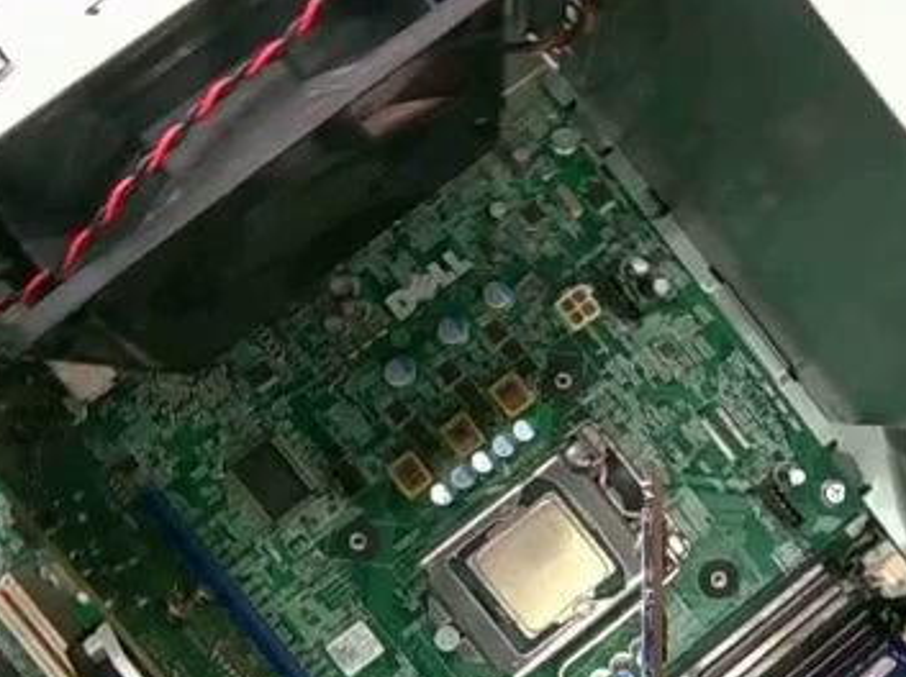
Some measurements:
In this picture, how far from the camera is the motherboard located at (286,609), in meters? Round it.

Roughly 0.29 m

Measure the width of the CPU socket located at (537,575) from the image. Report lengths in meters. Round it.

Roughly 0.06 m

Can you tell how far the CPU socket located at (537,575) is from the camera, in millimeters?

Roughly 292 mm

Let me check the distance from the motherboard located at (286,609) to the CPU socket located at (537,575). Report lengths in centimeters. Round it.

Roughly 7 cm

